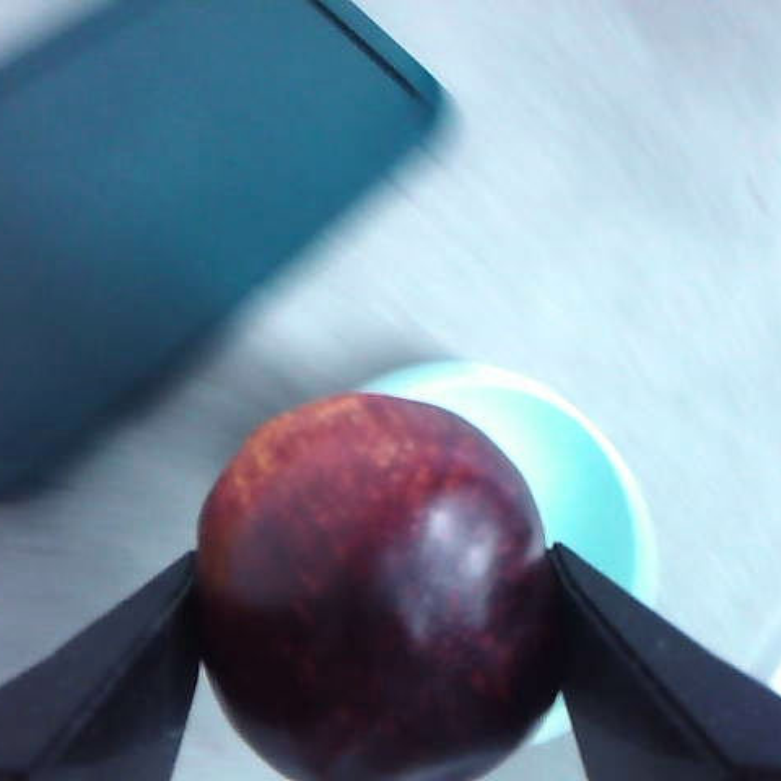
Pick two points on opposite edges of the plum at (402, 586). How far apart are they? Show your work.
Physical size ≈ 5.1 cm
Edge pixels: (197, 586), (552, 586)
Size in pixels = 552 − 197 = 355 px
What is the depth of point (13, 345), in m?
0.28
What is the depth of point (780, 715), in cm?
7.4
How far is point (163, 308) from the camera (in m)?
0.29
